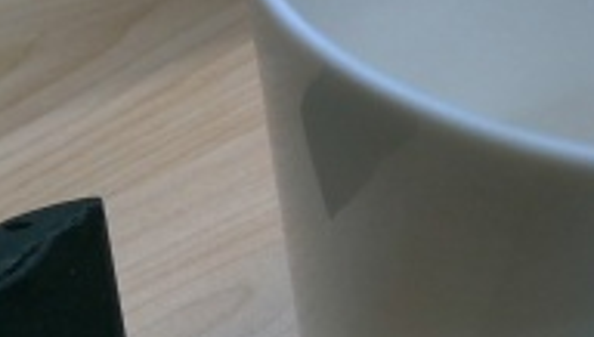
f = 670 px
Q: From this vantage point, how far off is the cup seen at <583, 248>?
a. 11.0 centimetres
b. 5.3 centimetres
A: b
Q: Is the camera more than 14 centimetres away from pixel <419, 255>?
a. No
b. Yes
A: a
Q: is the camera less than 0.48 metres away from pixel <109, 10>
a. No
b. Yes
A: b
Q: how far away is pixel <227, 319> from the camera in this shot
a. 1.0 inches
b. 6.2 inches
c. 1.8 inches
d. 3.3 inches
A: b
